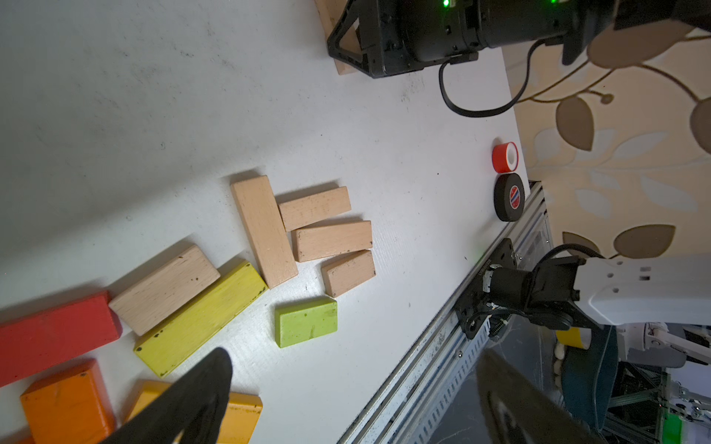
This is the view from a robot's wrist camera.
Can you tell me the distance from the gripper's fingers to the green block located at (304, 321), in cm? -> The fingertips are 15.0cm from the green block located at (304, 321).
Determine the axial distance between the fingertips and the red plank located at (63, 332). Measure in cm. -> Approximately 4.0cm.
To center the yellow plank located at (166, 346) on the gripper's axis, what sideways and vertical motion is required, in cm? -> To center the yellow plank located at (166, 346) on the tool axis, the gripper moves 13.2cm to the left and 6.4cm down.
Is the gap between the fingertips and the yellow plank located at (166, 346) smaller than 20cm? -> yes
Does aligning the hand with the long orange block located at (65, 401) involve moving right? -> no
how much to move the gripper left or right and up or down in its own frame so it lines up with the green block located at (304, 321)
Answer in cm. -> In gripper coordinates, pointing the fingers straight at the green block located at (304, 321) calls for a shift of 4.6cm to the left and 9.6cm down.
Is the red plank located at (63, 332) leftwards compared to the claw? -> yes
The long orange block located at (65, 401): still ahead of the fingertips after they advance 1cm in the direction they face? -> yes
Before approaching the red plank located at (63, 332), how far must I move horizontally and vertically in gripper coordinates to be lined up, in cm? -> To line the gripper up with the red plank located at (63, 332) in its own frame, it should move 17.2cm to the left and 3.2cm down.
